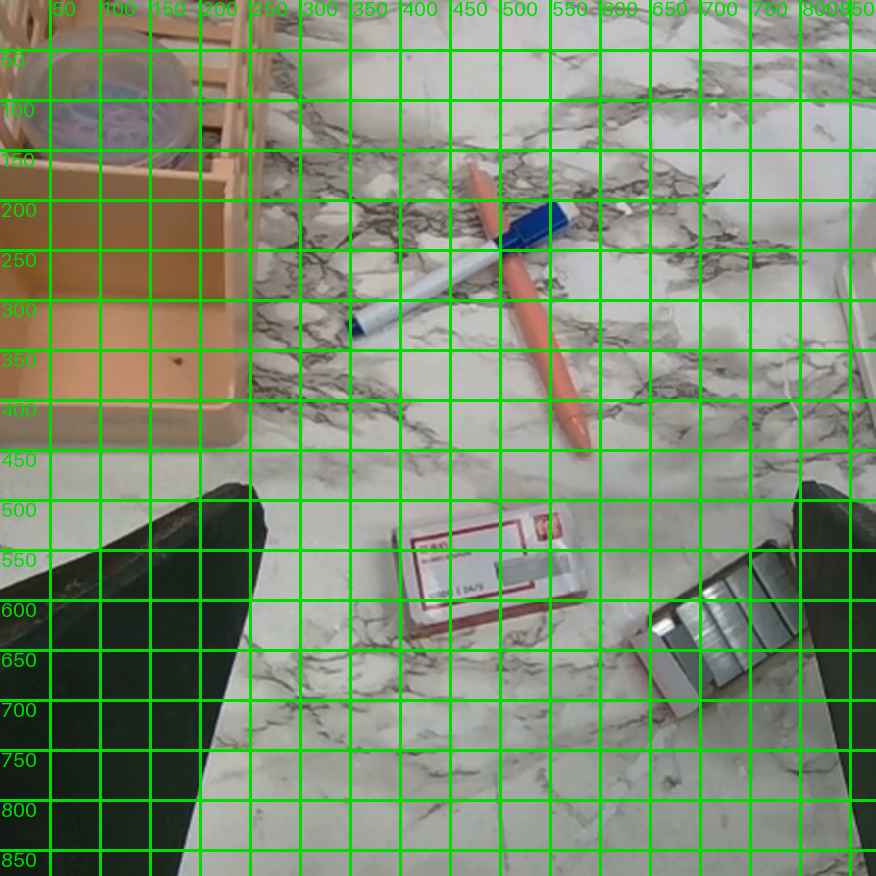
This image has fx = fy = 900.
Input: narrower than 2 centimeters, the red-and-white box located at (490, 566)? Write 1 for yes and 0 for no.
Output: 0
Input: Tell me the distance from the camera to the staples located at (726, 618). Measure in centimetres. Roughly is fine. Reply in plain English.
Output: The depth of the staples located at (726, 618) is 36 centimeters.
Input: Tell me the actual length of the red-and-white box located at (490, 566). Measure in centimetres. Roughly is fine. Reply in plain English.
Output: The span of the red-and-white box located at (490, 566) along its longest direction is 7 centimeters.
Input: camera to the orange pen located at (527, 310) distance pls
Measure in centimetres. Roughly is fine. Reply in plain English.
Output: The orange pen located at (527, 310) sits 38 centimeters from the camera.
